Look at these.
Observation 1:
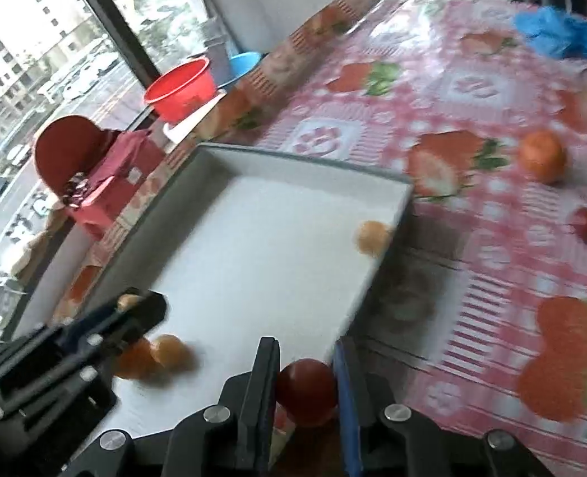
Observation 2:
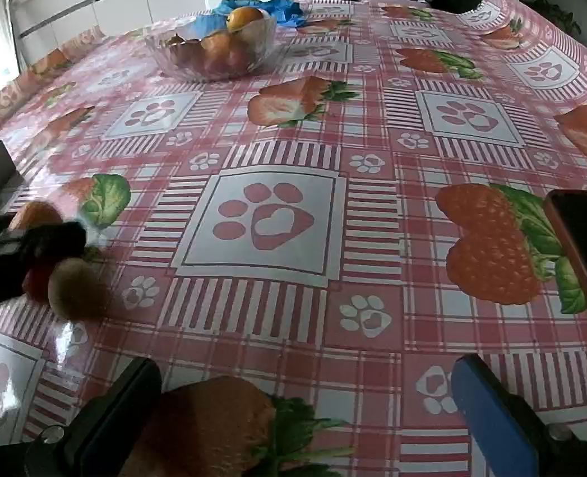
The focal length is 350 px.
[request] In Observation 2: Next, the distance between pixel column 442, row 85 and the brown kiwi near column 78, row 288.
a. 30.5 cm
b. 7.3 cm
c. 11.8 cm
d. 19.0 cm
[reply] a
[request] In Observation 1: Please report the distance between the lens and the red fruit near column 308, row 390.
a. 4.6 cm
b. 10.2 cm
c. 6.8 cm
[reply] b
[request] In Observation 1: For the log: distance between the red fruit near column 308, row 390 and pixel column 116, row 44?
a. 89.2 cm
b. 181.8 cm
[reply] b
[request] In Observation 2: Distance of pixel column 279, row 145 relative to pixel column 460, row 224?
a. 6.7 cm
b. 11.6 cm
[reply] b
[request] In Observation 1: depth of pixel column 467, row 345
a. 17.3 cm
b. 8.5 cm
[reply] a
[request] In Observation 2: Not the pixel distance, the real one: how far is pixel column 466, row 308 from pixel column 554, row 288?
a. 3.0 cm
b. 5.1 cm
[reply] b
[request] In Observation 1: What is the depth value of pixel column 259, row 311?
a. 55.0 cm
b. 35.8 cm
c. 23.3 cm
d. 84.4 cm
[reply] c
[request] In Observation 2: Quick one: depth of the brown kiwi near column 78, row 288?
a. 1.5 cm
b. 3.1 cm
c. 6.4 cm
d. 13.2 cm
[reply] d
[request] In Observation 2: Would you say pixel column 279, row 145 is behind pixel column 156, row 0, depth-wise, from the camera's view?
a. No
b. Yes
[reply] a
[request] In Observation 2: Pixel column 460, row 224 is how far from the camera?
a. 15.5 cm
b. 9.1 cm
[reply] a
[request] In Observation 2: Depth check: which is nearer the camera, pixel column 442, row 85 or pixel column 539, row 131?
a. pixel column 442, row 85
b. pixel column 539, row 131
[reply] b
